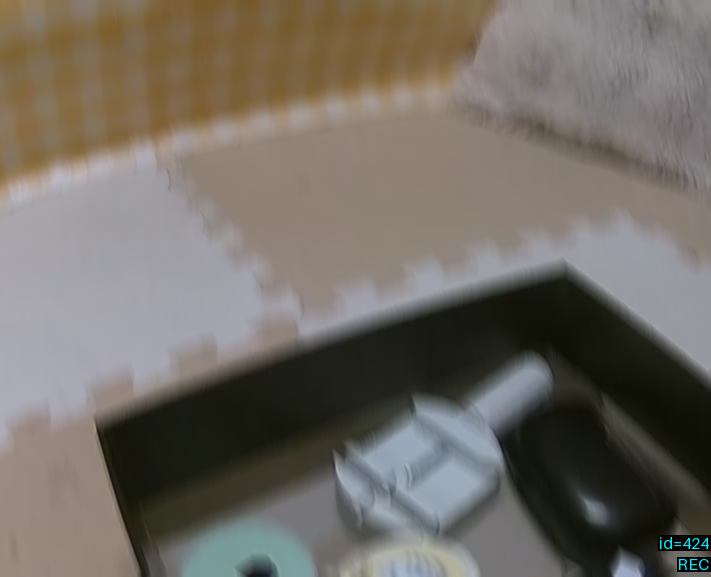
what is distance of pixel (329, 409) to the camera 9.1 inches.
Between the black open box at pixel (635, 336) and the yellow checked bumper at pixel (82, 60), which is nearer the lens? The black open box.
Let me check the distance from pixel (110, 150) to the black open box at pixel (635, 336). 18.6 inches.
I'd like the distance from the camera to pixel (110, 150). 20.8 inches.
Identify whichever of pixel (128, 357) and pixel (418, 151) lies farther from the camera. Pixel (418, 151).
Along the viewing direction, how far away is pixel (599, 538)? 7.6 inches.
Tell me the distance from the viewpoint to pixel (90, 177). 20.4 inches.
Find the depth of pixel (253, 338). 12.9 inches.
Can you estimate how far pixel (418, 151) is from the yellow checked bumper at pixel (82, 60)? 11.9 inches.
